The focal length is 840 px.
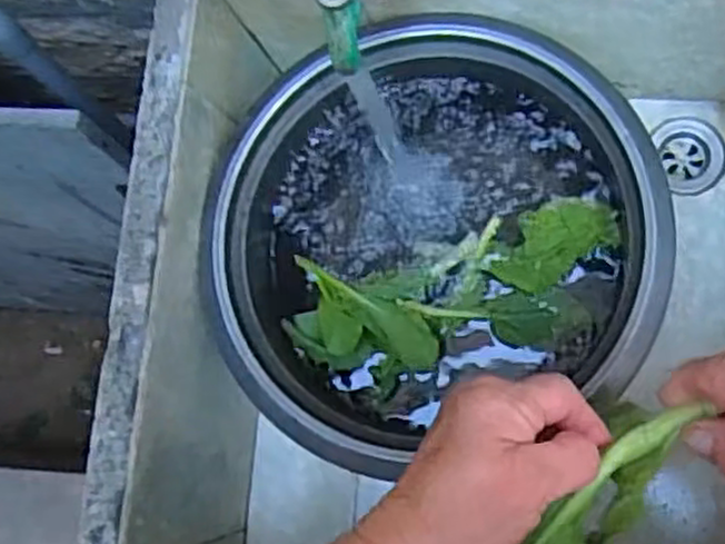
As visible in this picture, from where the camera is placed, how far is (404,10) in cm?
57.4

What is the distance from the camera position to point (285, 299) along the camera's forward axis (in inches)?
24.34

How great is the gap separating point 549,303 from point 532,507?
26.4cm

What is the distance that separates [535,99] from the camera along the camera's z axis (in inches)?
23.29

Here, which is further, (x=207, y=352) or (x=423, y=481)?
(x=207, y=352)

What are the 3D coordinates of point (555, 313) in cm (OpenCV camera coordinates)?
(13.6, 2.9, 57.9)

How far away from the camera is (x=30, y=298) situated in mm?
1448

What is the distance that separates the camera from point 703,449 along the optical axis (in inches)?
13.88

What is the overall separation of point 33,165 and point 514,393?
0.63m

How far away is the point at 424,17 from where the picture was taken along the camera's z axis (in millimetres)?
580

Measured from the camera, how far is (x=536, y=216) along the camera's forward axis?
0.59 m

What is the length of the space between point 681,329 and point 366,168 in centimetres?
27.3

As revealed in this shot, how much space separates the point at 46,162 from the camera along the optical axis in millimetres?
824

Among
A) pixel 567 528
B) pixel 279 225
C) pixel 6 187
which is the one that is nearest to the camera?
pixel 567 528

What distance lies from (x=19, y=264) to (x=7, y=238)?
4.68 inches

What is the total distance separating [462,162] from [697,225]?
8.19 inches

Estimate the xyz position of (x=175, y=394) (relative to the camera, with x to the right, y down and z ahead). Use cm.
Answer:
(-11.9, 7.9, 55.9)

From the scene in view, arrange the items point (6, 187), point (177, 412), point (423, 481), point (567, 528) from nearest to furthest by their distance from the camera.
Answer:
point (423, 481)
point (567, 528)
point (177, 412)
point (6, 187)

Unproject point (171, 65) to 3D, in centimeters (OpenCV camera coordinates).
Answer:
(-12.1, -13.3, 55.0)

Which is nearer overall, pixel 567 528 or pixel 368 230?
pixel 567 528

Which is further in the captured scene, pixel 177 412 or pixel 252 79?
pixel 252 79

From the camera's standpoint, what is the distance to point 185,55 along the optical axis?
0.55 meters

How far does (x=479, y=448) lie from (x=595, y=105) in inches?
11.11
